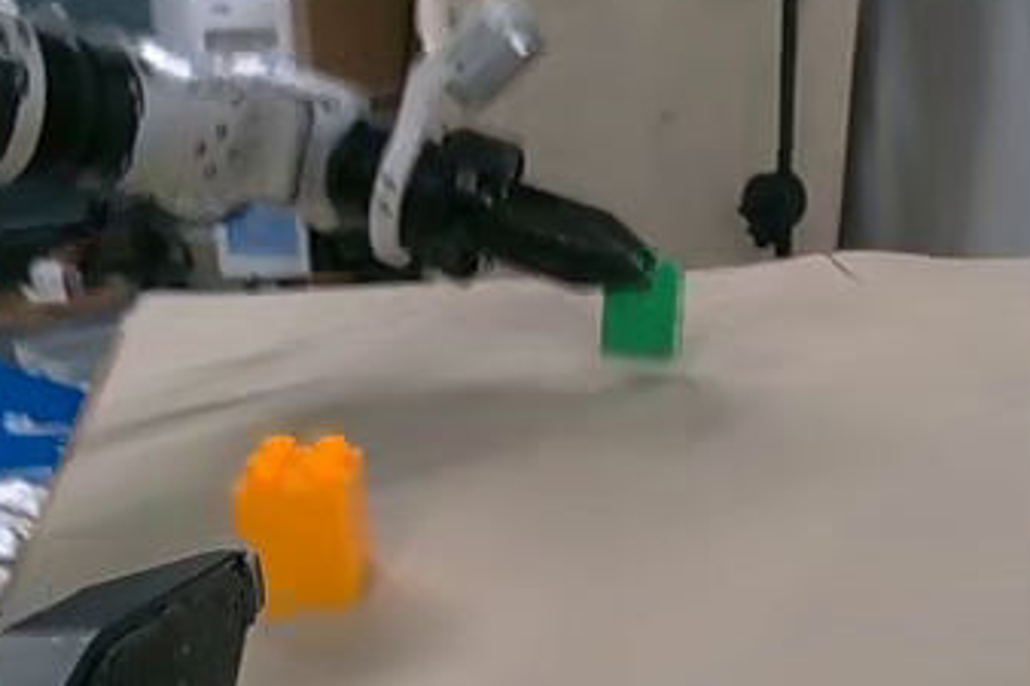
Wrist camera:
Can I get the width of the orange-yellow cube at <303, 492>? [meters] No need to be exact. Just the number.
0.04
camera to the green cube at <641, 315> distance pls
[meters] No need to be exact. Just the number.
0.53
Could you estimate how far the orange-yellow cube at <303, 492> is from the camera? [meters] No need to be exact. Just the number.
0.33
